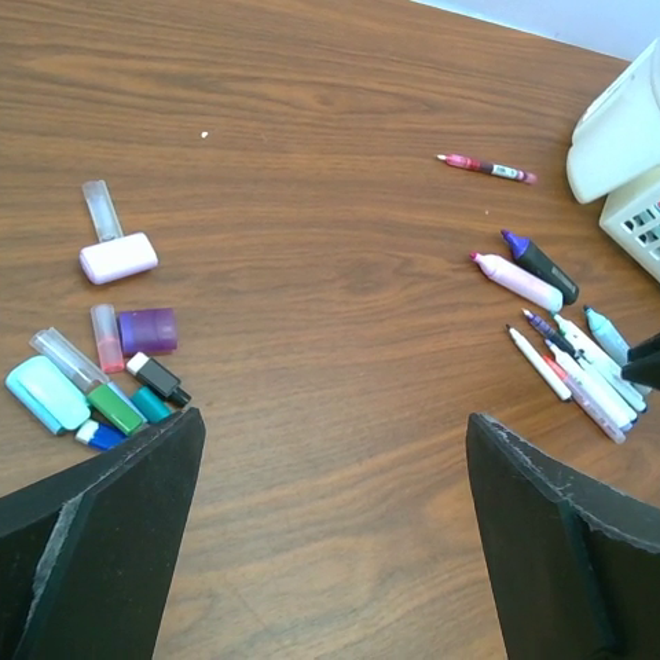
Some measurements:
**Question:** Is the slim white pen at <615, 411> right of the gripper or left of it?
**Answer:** right

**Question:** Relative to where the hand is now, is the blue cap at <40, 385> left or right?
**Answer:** left

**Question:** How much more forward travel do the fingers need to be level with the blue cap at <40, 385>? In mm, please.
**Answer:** 84

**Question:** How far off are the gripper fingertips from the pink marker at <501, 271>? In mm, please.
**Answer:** 361

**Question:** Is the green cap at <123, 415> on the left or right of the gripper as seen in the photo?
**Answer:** left

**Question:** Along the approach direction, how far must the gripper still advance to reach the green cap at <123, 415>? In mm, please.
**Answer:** 79

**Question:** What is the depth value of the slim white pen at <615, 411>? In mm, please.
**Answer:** 477

